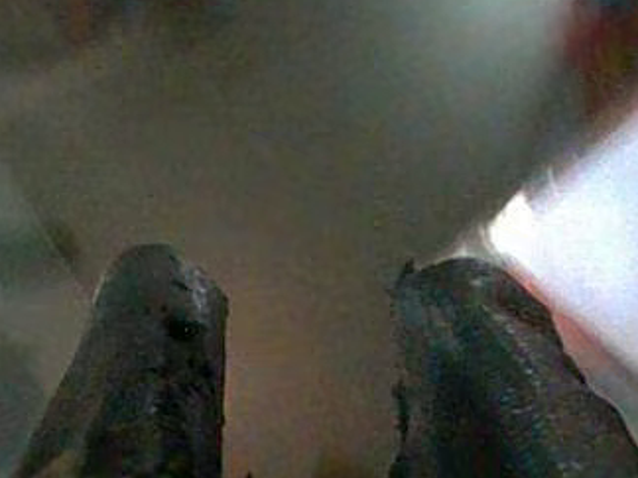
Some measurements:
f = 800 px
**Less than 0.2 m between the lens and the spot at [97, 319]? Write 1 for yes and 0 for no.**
1

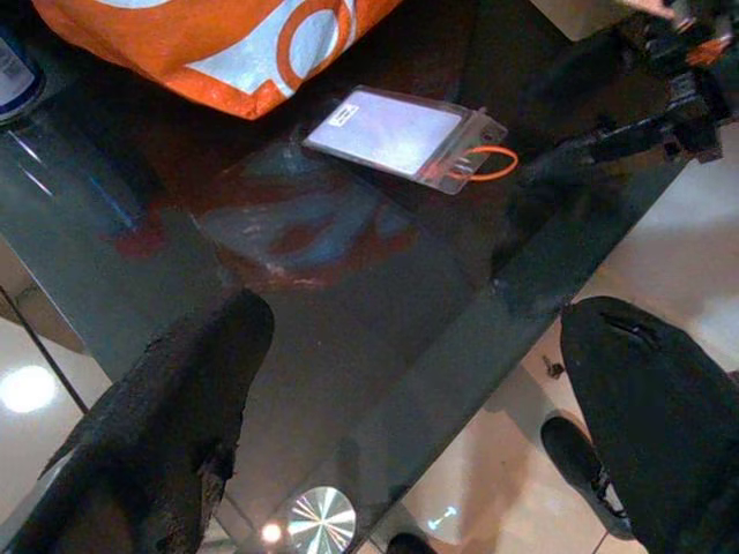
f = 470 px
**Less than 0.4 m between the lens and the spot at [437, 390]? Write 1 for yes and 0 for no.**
1

